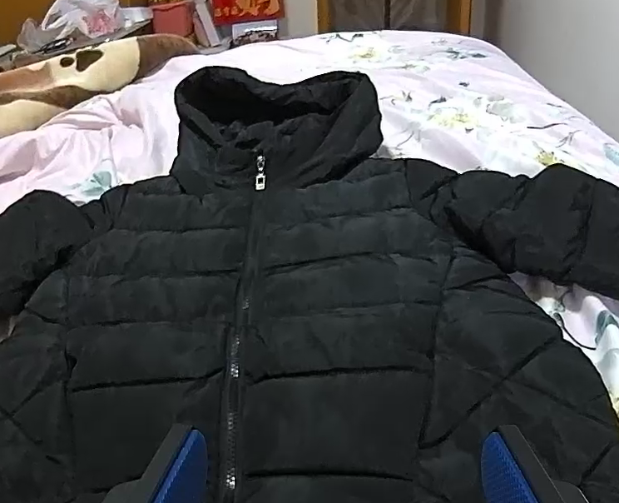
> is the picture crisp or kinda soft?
kinda soft
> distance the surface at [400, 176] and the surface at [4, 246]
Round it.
around 19 in
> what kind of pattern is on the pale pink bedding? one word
floral
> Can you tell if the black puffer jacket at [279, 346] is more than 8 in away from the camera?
yes
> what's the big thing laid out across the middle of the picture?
it's a black puffer jacket.
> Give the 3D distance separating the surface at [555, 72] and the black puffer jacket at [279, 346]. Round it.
around 86 in
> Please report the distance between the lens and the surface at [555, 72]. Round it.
around 80 in
